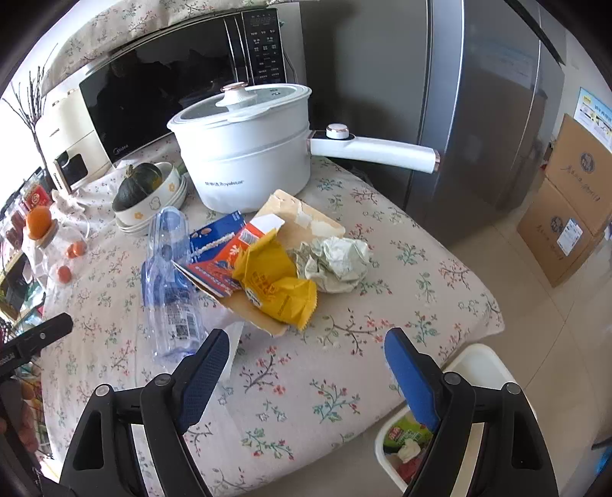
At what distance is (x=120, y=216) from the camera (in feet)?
1.077

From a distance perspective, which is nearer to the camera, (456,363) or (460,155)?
(456,363)

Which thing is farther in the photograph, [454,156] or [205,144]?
[454,156]

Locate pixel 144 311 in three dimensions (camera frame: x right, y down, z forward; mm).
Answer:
(-240, 63, 283)

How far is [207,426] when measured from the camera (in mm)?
193

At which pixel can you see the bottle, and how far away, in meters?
[168, 283], 0.209 meters

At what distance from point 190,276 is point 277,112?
22.3cm

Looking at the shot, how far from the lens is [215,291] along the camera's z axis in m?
0.211

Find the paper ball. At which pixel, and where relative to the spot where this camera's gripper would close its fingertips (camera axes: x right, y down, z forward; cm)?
(337, 264), offset (3.0, -4.1, 11.3)

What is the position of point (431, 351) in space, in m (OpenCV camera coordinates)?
(0.137, 0.091, 0.224)

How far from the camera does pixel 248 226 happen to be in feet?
0.996

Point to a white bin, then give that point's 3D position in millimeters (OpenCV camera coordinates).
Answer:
(478, 367), at (270, 155, 275)

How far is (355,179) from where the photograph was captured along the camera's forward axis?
418mm

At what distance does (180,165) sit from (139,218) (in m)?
0.136

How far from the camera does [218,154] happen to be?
275 mm

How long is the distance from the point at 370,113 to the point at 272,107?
1.145 ft

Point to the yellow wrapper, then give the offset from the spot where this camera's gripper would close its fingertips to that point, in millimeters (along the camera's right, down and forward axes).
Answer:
(275, 283), offset (-35, -21, 124)

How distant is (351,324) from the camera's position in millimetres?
255

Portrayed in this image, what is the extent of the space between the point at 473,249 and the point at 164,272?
867mm

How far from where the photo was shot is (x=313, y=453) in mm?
177
